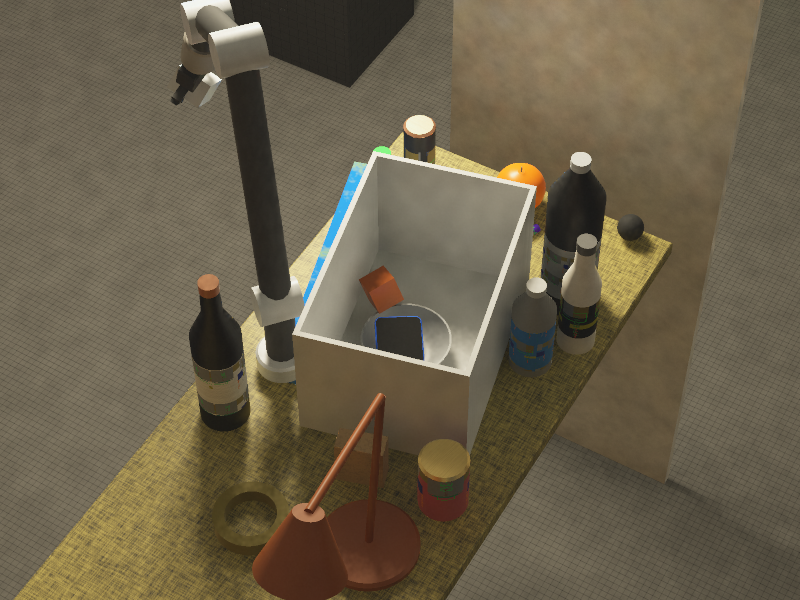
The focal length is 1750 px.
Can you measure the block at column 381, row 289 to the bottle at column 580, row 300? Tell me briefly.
It comes to 1.0 ft.
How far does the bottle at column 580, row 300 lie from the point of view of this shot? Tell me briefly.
The bottle at column 580, row 300 sits about 8.6 ft away.
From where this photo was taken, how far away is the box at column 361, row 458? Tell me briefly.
8.3 ft.
